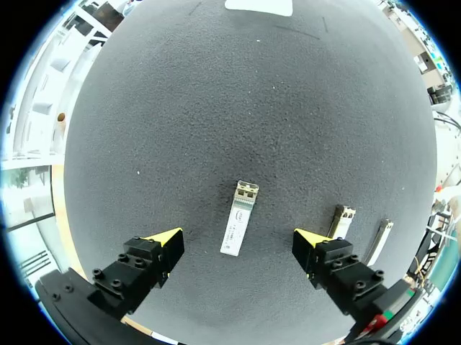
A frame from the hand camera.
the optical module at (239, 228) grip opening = 0.014 metres
